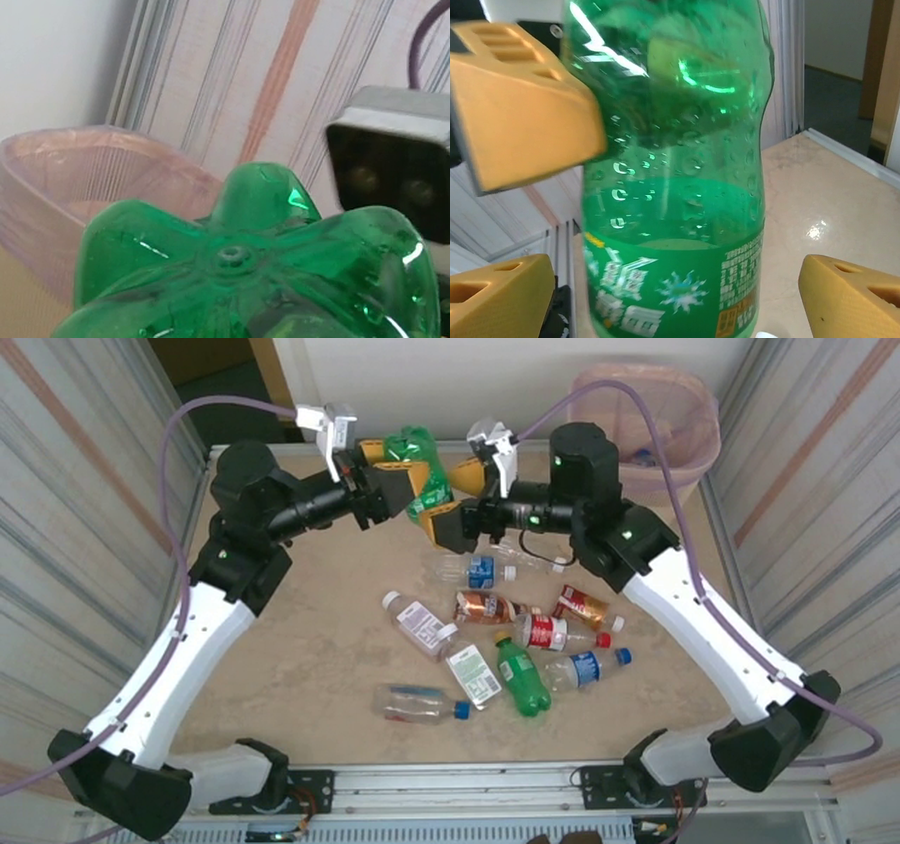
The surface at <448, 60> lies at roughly 66.0cm from the camera.
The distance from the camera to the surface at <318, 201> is 76.7cm.
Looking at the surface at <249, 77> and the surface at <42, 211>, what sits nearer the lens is the surface at <42, 211>.
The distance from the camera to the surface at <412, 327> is 6.9cm.
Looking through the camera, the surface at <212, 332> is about 6.4cm away.
